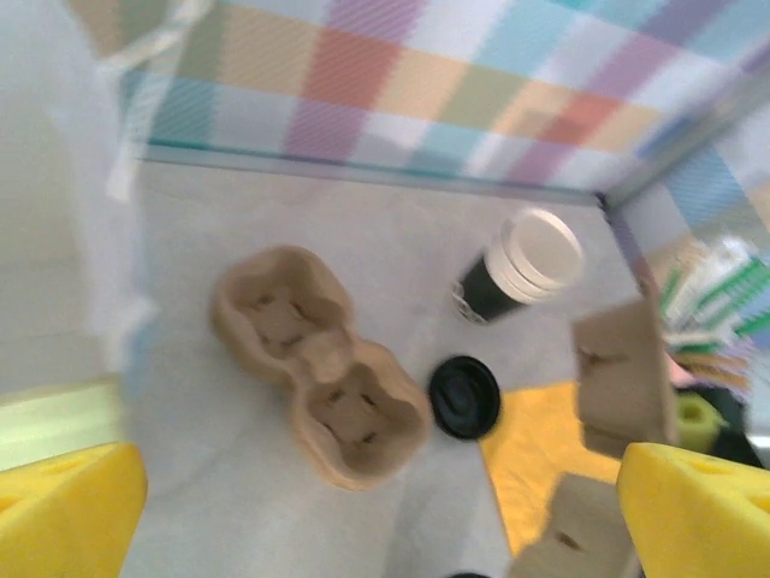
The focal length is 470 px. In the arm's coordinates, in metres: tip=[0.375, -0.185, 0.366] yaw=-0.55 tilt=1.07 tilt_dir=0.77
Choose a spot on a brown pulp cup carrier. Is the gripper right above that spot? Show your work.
Brown pulp cup carrier: at (282, 312)
Where the gripper would land: (195, 556)
Gap right in the image ≈ 0.035 m
Gap up in the image ≈ 0.197 m
Image right, in the arm's axes = (cos(yaw), sin(yaw)) = (cos(-0.55), sin(-0.55)) = (0.853, -0.523)
Image up, in the arm's axes = (-sin(yaw), cos(yaw)) = (0.523, 0.853)
Move = gap right × image right + gap up × image up = 0.035 × (0.853, -0.523) + 0.197 × (0.523, 0.853) = (0.133, 0.150) m
Target = tip + move = (0.375, -0.185) + (0.133, 0.150) = (0.508, -0.035) m
Distance to move = √(0.133² + 0.150²) = 0.200 m
Lined up (within 0.02 m)? 0.200 ≥ 0.02, so no
